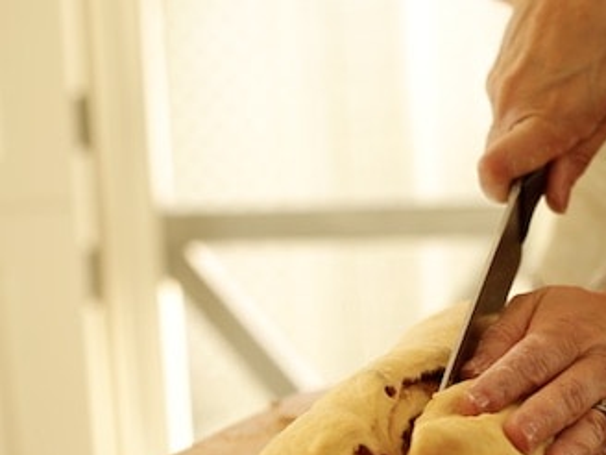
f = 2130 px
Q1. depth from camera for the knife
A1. roughly 1.50 m

